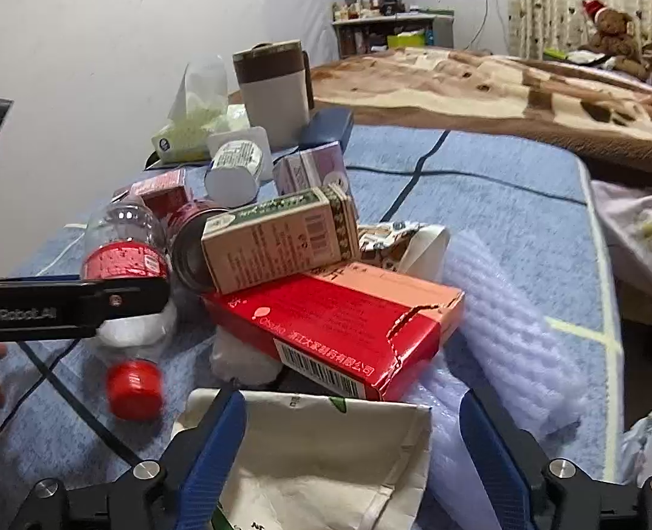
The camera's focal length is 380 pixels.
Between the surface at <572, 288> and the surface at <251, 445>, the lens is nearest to the surface at <251, 445>.
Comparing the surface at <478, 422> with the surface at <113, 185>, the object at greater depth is the surface at <113, 185>.
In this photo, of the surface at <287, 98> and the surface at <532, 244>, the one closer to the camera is the surface at <532, 244>.
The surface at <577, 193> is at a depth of 27 centimetres.
